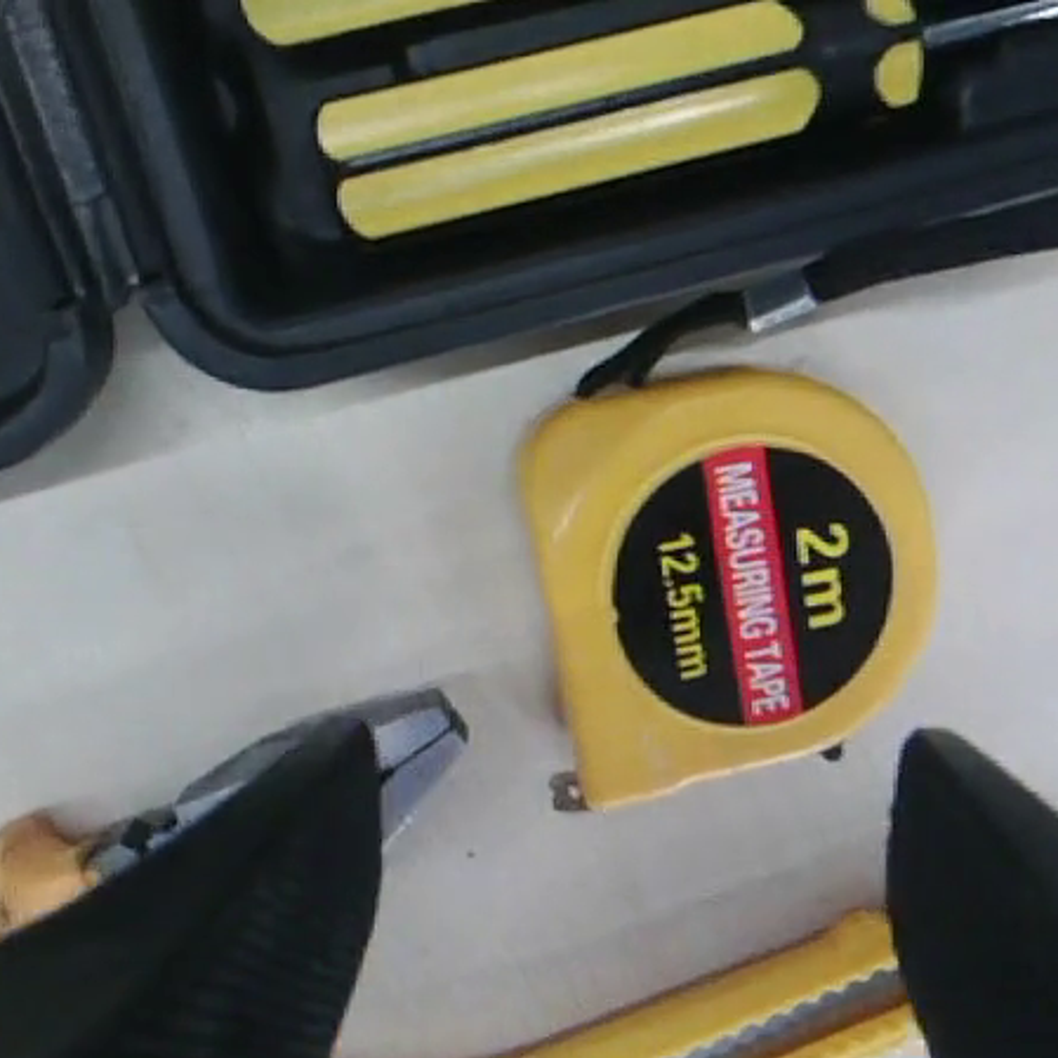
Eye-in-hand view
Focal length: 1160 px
[request] To get the tape measure out of the picture by the shortest sideways route, do I slide it right or left?
[reply] right
[request] Compared with the left side of the image, does the right side show more or less of the tape measure?
[reply] more
